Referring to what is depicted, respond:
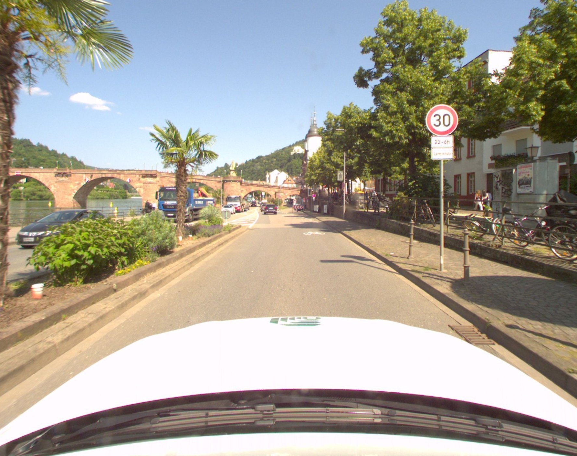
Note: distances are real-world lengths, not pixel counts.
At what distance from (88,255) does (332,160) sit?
2365cm

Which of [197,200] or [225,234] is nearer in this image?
[225,234]

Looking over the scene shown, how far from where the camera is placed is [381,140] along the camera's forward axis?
1231 centimetres

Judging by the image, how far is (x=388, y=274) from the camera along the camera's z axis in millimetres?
6438

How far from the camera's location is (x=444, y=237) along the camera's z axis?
9.19 meters

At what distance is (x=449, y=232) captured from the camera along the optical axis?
33.2ft

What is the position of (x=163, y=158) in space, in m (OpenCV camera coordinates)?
(-4.20, -2.31, 10.43)

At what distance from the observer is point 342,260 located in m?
7.96

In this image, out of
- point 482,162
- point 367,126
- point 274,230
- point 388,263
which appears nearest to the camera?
point 388,263

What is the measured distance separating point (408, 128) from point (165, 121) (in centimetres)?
881

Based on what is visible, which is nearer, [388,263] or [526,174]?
[388,263]

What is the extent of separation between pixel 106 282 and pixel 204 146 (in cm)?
627

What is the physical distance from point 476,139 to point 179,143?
11691mm

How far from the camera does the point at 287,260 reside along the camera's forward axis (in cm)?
795

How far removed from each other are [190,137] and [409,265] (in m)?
7.44

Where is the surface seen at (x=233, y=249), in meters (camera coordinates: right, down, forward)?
(-1.79, 0.66, 10.25)

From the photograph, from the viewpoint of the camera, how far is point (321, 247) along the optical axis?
33.7 ft

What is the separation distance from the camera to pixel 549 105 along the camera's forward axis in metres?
11.0

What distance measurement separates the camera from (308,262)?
7.79 metres

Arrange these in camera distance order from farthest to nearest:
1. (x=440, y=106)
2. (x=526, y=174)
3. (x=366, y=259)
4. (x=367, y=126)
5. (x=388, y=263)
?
(x=367, y=126)
(x=526, y=174)
(x=366, y=259)
(x=388, y=263)
(x=440, y=106)

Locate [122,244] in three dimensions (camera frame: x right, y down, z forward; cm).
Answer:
(-342, 31, 653)

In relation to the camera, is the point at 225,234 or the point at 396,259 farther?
the point at 225,234

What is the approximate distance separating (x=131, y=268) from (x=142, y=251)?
1306mm
